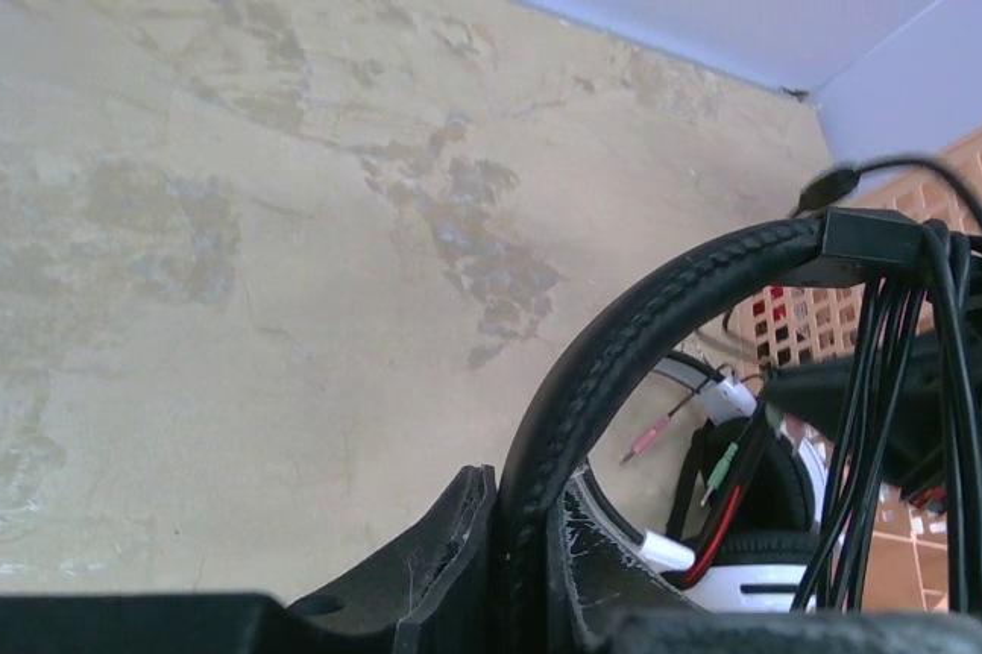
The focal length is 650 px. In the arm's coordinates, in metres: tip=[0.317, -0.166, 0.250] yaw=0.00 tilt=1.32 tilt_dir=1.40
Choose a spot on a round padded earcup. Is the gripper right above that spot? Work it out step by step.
Round padded earcup: at (776, 509)
Going straight down, the gripper lands at: (278, 585)
Error right in the image ~ 0.291 m
Error up in the image ~ 0.061 m
Image right, in the arm's axes = (cos(yaw), sin(yaw)) = (cos(0.00), sin(0.00)) = (1.000, 0.000)
Image up, in the arm's axes = (-sin(yaw), cos(yaw)) = (0.000, 1.000)
Move = error right * image right + error up * image up = 0.291 * (1.000, 0.000) + 0.061 * (0.000, 1.000) = (0.291, 0.061) m
Target = tip + move = (0.317, -0.166) + (0.291, 0.061) = (0.608, -0.105) m
Length of the move = sqrt(0.291**2 + 0.061**2) = 0.297 m
Lined up (within 0.02 m)? 0.297 >= 0.02, so no
